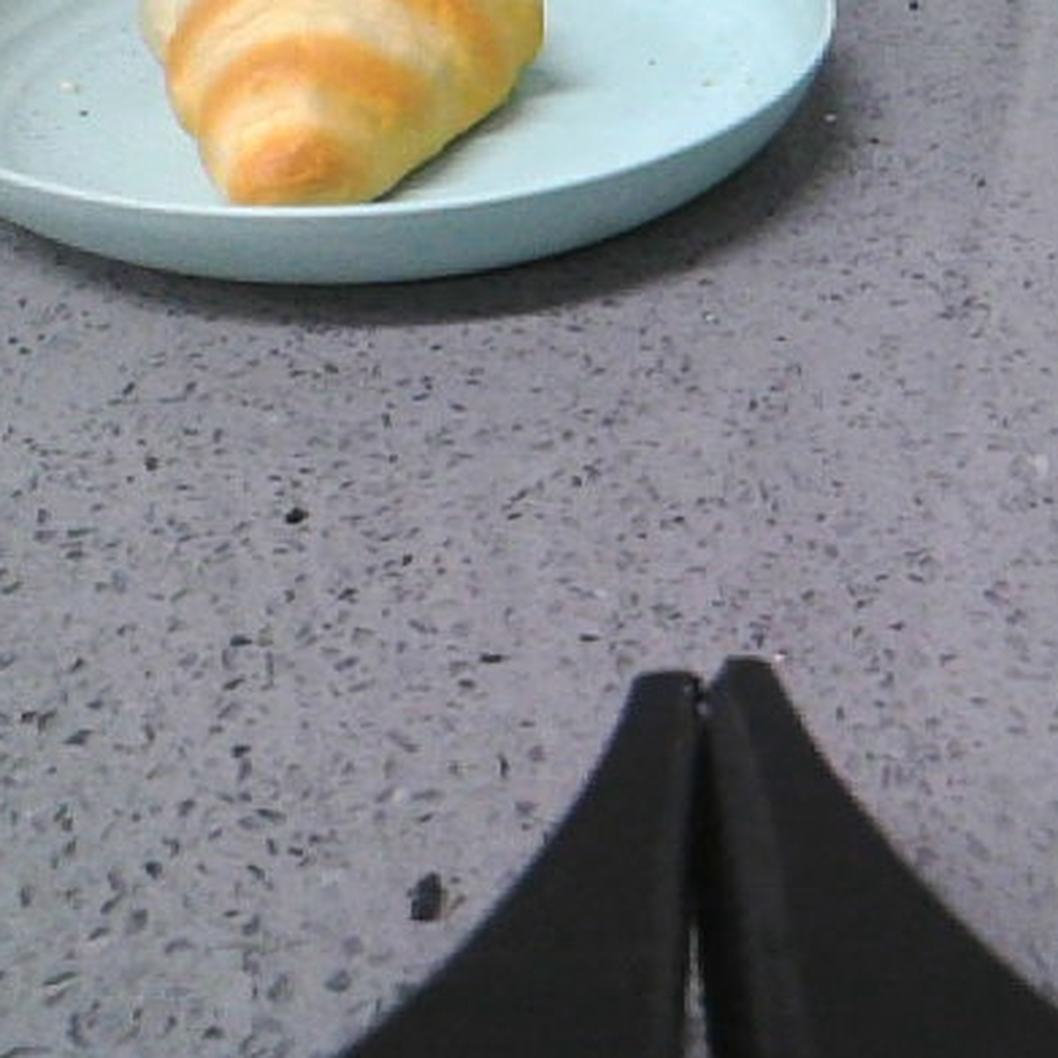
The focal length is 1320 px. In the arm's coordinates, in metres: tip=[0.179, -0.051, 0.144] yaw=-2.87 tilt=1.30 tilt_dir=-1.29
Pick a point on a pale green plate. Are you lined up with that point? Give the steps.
Pale green plate: pixel (653, 109)
Going straight down, the gripper lands at: (732, 1005)
Offset right in the picture ≈ -0.012 m
Offset up in the picture ≈ 0.209 m
Picture right, in the arm's axes = (cos(yaw), sin(yaw)) = (cos(-2.87), sin(-2.87)) = (-0.963, -0.268)
Picture up, in the arm's axes = (-sin(yaw), cos(yaw)) = (0.268, -0.963)
Move = offset right · picture right + offset up · picture up = -0.012 · (-0.963, -0.268) + 0.209 · (0.268, -0.963) = (0.068, -0.198) m
New position = tip + move = (0.179, -0.051) + (0.068, -0.198) = (0.247, -0.249) m
Length of the move = √(0.068² + (-0.198)²) = 0.209 m
Lined up (within 0.02 m)? 0.209 ≥ 0.02, so no
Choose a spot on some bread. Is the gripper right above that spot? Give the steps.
Bread: pixel (336, 25)
Going straight down, the gripper lands at: (732, 1005)
Offset right in the picture ≈ -0.071 m
Offset up in the picture ≈ 0.174 m
Picture right, in the arm's axes = (cos(yaw), sin(yaw)) = (cos(-2.87), sin(-2.87)) = (-0.963, -0.268)
Picture up, in the arm's axes = (-sin(yaw), cos(yaw)) = (0.268, -0.963)
Move = offset right · picture right + offset up · picture up = -0.071 · (-0.963, -0.268) + 0.174 · (0.268, -0.963) = (0.115, -0.149) m
New position = tip + move = (0.179, -0.051) + (0.115, -0.149) = (0.294, -0.200) m
Length of the move = √(0.115² + (-0.149)²) = 0.188 m
Lined up (within 0.02 m)? 0.188 ≥ 0.02, so no
